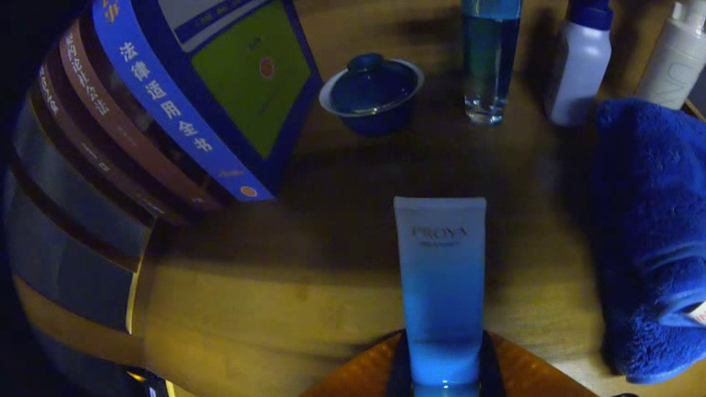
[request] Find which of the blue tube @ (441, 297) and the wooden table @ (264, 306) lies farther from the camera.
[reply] The wooden table.
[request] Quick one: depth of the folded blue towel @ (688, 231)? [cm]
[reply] 5.8 cm.
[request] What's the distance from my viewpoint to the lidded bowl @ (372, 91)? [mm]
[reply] 209 mm.
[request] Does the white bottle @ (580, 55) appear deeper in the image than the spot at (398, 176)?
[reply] Nope.
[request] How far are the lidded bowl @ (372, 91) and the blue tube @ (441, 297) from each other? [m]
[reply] 0.169 m.
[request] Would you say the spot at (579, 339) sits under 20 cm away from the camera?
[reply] Yep.
